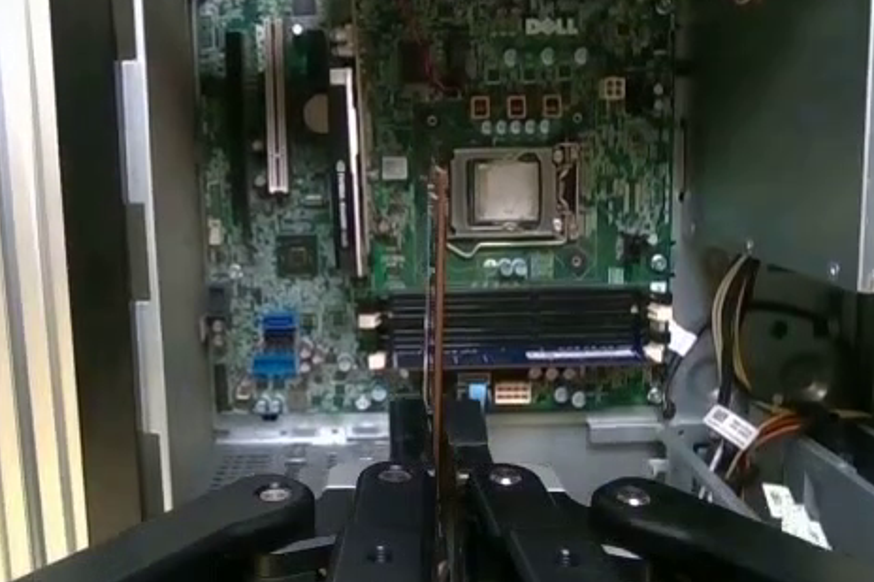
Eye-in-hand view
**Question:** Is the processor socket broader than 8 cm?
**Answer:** no

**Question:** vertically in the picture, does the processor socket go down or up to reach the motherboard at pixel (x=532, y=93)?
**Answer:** up

